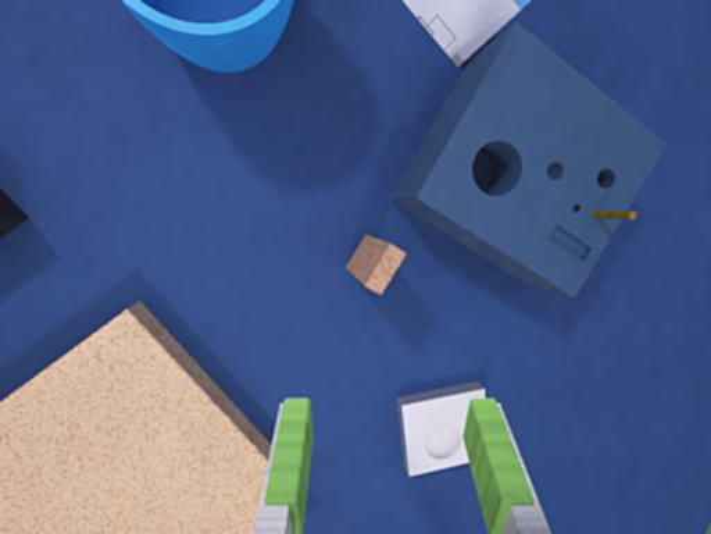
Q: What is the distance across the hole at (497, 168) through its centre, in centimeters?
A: 3.0
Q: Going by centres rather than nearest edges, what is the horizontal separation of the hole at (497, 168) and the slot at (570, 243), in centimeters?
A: 6.4
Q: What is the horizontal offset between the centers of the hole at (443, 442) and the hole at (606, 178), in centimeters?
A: 19.6
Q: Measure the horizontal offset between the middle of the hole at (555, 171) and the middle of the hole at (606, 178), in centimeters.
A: 3.3
